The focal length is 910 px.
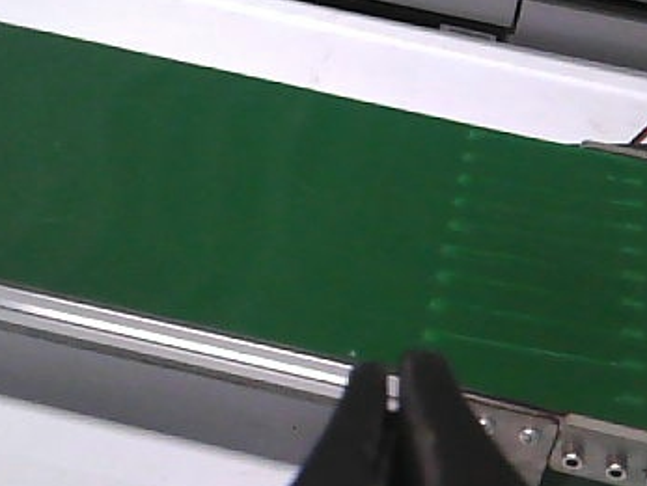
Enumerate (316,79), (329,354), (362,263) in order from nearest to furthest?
(329,354), (362,263), (316,79)

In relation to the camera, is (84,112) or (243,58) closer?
(84,112)

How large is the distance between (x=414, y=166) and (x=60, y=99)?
0.15 metres

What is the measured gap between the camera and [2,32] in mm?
432

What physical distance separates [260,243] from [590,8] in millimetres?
294

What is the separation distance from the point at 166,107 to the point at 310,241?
0.326ft

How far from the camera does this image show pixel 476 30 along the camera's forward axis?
56.6cm

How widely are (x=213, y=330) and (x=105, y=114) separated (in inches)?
4.90

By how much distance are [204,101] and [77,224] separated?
8.6 cm

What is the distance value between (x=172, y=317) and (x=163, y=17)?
291 mm

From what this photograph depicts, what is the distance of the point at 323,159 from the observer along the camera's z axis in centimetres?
38.6

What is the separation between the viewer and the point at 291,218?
361mm

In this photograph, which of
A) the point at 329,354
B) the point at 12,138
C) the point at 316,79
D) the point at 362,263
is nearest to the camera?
the point at 329,354

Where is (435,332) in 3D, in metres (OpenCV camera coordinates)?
(0.040, 0.032, 0.327)

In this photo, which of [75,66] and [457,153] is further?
[75,66]

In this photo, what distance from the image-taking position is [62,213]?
0.36 meters

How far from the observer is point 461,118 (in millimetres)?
513

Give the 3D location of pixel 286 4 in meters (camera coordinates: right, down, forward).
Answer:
(-0.024, -0.153, 0.580)

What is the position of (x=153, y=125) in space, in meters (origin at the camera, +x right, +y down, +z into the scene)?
(-0.072, -0.050, 0.394)

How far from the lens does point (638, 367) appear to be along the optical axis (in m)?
0.32

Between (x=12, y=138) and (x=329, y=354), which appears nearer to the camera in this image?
(x=329, y=354)

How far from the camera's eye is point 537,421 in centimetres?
30.6

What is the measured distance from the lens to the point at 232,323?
32.7 centimetres
